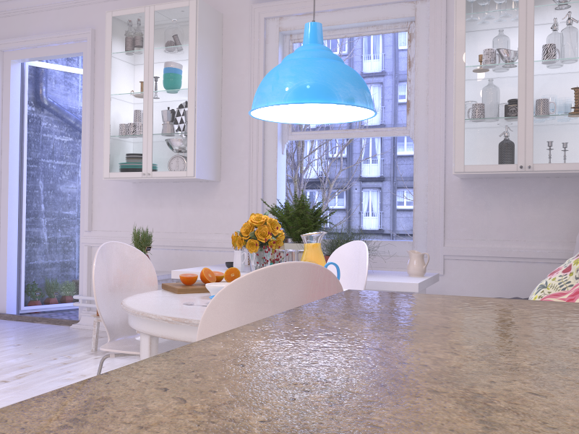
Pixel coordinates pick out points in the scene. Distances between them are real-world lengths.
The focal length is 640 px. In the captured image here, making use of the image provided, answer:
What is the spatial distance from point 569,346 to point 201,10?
4.52 metres

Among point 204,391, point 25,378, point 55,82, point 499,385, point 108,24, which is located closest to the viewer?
point 204,391

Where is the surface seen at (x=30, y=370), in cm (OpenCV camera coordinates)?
(-159, 94, 388)

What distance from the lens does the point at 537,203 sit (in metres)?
4.15

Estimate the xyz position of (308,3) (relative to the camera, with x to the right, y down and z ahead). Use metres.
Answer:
(0.14, -1.57, 4.71)

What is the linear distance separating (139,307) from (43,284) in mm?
4356

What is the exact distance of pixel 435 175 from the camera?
437cm

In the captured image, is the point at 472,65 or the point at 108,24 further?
the point at 108,24

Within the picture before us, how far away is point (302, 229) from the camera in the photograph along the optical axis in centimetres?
404

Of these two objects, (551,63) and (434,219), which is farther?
(434,219)

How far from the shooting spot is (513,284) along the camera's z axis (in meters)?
4.19

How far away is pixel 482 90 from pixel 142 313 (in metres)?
2.65

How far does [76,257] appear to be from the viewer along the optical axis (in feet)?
21.0

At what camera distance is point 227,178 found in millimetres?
4948

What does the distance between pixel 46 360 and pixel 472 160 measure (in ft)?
9.81

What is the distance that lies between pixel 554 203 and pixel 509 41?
1.06 m

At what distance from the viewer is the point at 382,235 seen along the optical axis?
25.9ft

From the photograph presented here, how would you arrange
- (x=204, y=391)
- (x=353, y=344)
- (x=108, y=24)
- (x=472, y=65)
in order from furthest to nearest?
(x=108, y=24) → (x=472, y=65) → (x=353, y=344) → (x=204, y=391)

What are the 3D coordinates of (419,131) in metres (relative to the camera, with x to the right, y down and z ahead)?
(0.90, -0.59, 4.45)

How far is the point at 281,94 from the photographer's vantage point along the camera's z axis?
103 inches

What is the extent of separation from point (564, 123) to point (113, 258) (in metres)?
2.64

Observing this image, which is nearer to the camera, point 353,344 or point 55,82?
point 353,344

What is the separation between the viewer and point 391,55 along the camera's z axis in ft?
15.2
